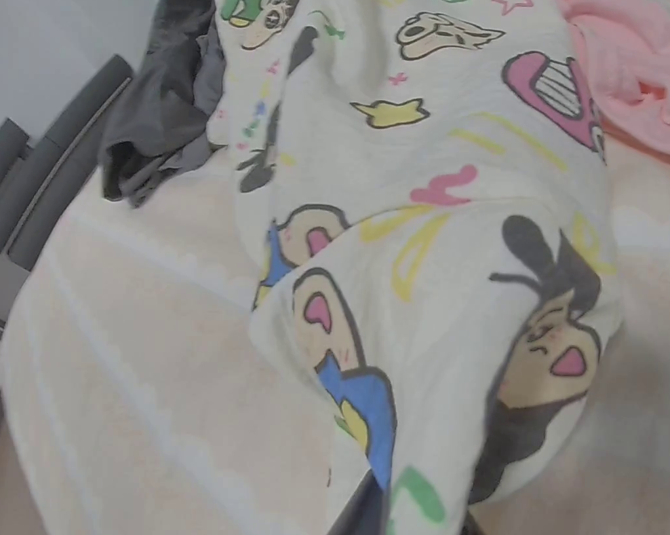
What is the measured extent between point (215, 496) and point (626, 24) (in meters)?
0.292

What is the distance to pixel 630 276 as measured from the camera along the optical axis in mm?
81

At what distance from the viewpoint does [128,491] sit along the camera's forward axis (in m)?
0.141

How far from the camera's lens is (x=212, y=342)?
0.525 feet

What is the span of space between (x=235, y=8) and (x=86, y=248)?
12.05 inches

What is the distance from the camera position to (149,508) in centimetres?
13.0

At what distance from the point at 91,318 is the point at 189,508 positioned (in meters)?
0.196

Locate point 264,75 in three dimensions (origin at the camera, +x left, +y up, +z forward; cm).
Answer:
(3.6, 9.1, 15.1)

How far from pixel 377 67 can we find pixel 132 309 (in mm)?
210

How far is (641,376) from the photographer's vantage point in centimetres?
6.8

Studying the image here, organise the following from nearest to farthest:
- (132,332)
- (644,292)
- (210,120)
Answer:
1. (644,292)
2. (132,332)
3. (210,120)

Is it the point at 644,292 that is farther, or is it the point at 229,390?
the point at 229,390

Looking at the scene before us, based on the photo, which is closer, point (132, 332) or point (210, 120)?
point (132, 332)

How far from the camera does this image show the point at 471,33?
0.112 m

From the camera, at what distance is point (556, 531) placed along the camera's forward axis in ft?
0.201

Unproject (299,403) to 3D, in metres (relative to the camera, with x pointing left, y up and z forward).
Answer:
(0.014, -0.050, 0.120)

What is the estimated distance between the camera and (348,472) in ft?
0.320

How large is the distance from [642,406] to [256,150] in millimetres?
168

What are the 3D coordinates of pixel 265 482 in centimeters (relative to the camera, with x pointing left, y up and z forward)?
(2.8, -7.7, 11.0)

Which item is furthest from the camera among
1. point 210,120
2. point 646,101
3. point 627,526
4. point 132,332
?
point 210,120

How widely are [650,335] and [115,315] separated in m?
0.296

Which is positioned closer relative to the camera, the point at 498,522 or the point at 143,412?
the point at 498,522

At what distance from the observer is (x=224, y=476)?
0.120m
